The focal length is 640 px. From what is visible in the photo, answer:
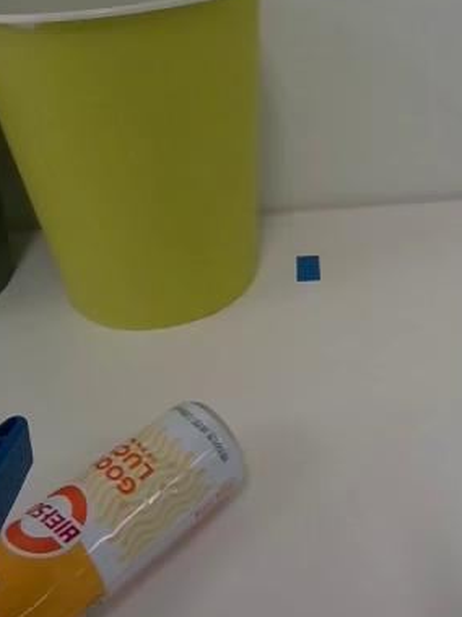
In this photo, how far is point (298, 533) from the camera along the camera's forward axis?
32.9 centimetres

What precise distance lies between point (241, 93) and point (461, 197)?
29.6cm

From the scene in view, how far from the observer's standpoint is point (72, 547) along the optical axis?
281 millimetres

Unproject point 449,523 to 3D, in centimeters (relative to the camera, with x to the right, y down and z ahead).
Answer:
(10.9, 10.6, 32.3)

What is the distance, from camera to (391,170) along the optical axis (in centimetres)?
58.6

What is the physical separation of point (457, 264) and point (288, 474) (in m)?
0.247

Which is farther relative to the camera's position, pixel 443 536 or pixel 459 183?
pixel 459 183

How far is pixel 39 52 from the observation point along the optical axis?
0.339 meters

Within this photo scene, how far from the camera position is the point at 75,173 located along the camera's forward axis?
0.392m

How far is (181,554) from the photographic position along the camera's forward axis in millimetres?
326

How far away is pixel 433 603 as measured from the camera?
0.292 metres

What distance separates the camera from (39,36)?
0.331 m

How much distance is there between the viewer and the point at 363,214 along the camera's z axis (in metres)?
0.593

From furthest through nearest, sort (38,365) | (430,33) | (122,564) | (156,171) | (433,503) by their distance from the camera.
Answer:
(430,33)
(38,365)
(156,171)
(433,503)
(122,564)

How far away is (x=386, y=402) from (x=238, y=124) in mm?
200

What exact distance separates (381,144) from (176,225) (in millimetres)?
247

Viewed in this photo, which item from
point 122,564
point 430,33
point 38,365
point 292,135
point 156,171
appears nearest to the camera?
point 122,564

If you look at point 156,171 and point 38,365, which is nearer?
point 156,171

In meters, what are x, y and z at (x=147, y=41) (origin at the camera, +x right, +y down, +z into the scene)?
(-0.045, -0.144, 0.336)

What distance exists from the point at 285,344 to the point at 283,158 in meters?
0.210

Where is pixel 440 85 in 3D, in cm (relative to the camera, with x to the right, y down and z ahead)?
(18.3, -19.5, 53.6)

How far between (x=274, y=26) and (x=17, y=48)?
0.243 meters

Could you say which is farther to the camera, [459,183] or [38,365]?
[459,183]
